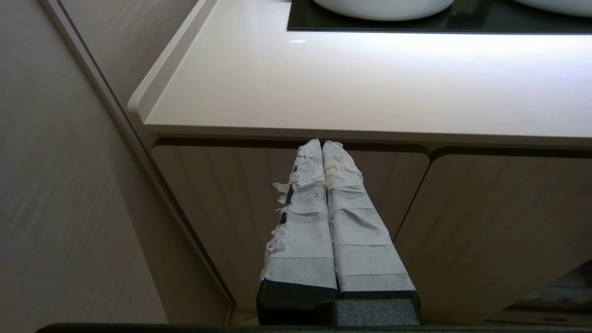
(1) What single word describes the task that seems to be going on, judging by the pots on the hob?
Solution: Cooking
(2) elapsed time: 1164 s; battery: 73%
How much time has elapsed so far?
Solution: 1164 seconds have elapsed.
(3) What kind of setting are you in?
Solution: I'm in a kitchen, facing a pale countertop with cabinets below it.
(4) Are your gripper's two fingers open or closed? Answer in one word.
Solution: Closed
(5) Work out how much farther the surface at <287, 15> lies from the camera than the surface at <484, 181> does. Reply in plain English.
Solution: Around 16.0 cm deeper.
